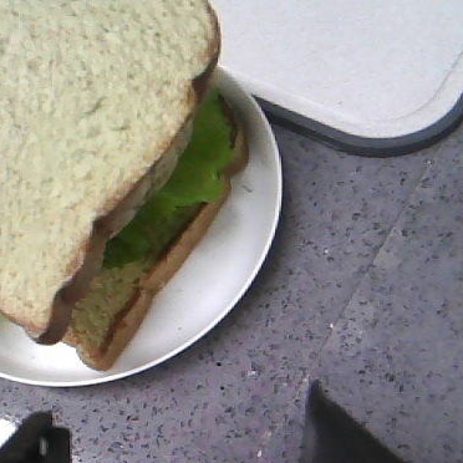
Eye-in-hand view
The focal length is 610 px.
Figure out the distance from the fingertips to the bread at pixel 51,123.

14.7 centimetres

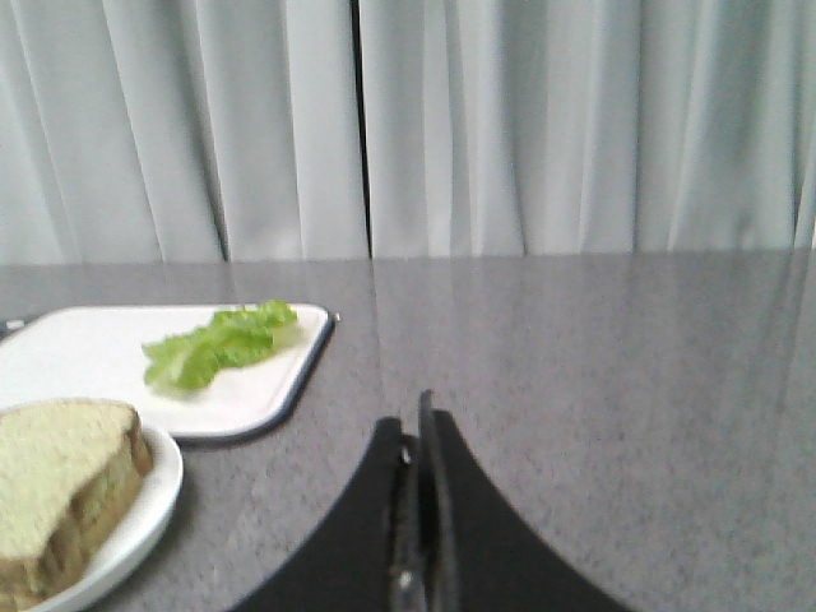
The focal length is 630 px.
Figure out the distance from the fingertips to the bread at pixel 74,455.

31.1 centimetres

